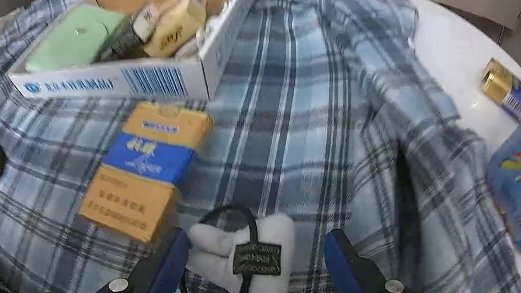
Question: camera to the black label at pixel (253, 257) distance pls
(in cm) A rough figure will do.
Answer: about 11 cm

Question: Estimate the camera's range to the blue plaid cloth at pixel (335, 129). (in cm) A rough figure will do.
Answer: about 16 cm

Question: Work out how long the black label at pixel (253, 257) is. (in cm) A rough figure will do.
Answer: about 2 cm

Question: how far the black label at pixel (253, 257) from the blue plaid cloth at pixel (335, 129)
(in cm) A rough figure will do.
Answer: about 10 cm

